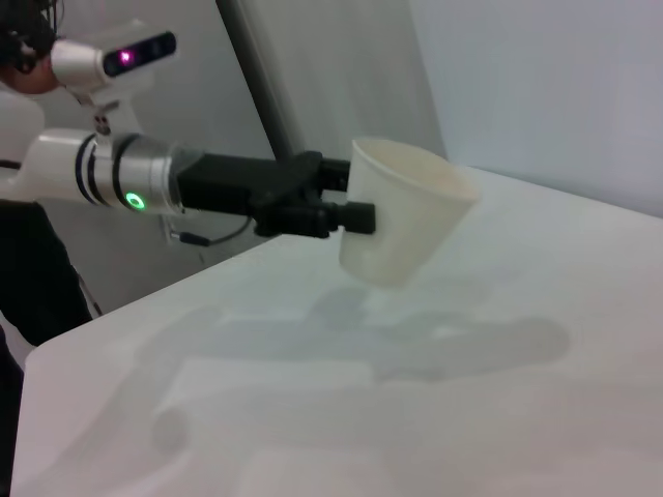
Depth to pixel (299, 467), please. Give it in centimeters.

Approximately 43.3 centimeters.

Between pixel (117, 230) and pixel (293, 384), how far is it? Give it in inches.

Approximately 67.1 inches.

